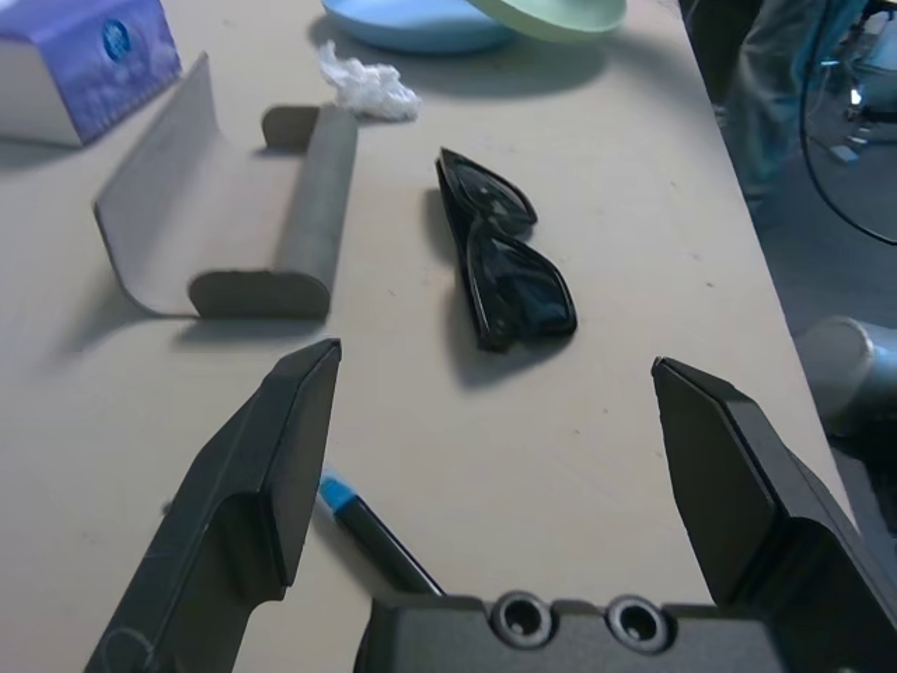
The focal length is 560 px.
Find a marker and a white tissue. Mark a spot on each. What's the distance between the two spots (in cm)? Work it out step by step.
Marker: pixel (353, 515), depth ≈ 18.2 cm
White tissue: pixel (369, 90), depth ≈ 37.9 cm
Difference across the image ≈ 23.0 cm
Depth difference = 37.9 - 18.2 = 19.7 cm
Straight-line distance = sqrt(difference across the image^2 + depth difference^2) = sqrt(23.0^2 + 19.7^2) = 30.3 cm
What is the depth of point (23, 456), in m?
0.20
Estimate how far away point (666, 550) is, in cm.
18.6
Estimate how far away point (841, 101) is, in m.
2.10
